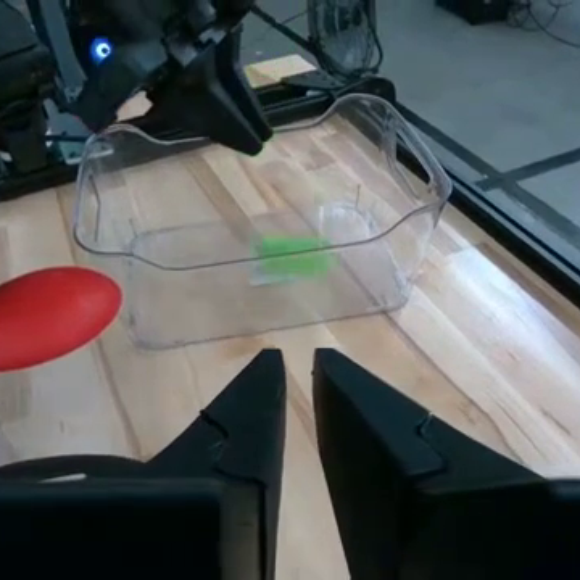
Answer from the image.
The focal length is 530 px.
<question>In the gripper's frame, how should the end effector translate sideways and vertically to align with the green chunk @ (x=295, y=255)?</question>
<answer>1.3 centimeters right, 4.7 centimeters down</answer>
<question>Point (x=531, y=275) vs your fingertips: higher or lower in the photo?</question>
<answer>higher</answer>
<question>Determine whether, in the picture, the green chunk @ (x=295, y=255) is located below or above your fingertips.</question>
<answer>above</answer>
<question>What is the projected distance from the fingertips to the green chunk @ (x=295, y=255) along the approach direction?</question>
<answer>24.0 centimeters</answer>
